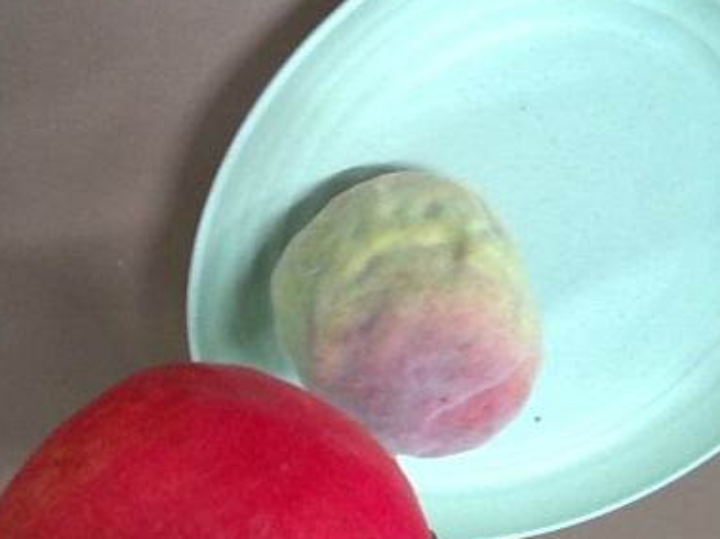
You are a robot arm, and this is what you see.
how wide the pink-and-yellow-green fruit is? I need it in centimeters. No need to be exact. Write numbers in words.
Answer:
Six centimetres
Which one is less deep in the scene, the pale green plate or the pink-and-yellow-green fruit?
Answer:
The pink-and-yellow-green fruit
